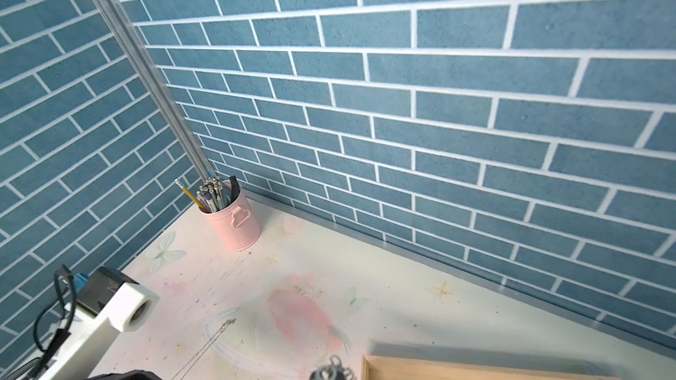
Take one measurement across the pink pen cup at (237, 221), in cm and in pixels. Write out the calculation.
True size ≈ 8.4 cm
Edges: (218, 235), (253, 212)
Size in pixels = √((253 − 218)² + (235 − 212)²) = 42 px
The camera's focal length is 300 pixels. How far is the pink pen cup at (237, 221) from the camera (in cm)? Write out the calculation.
Distance = focal length × true size / size in pixels = 300 × 8.4 / 42 = 60.0 cm
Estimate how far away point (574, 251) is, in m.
0.387
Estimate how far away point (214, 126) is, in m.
0.710
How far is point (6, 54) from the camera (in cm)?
51.1
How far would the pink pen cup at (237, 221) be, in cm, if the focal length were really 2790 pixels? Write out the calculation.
Distance = focal length × true size / size in pixels = 2790 × 8.4 / 42 = 558.0 cm
